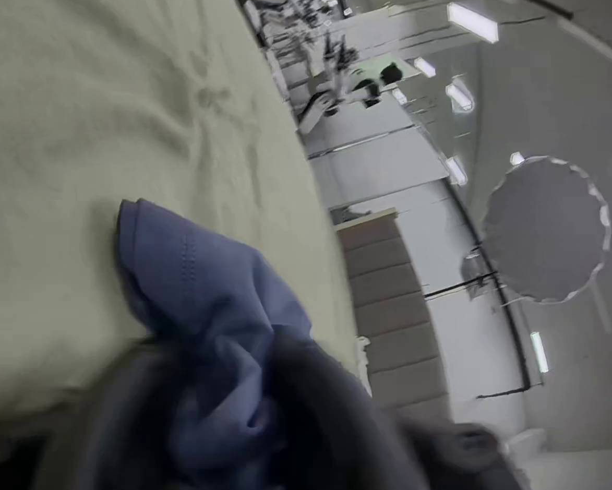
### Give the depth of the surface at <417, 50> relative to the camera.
212.7 inches

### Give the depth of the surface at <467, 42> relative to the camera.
206.6 inches

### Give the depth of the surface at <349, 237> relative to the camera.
63.6 inches

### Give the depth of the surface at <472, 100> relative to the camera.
275.4 inches

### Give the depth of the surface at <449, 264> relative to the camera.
293.5 inches

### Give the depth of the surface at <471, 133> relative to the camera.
307.4 inches

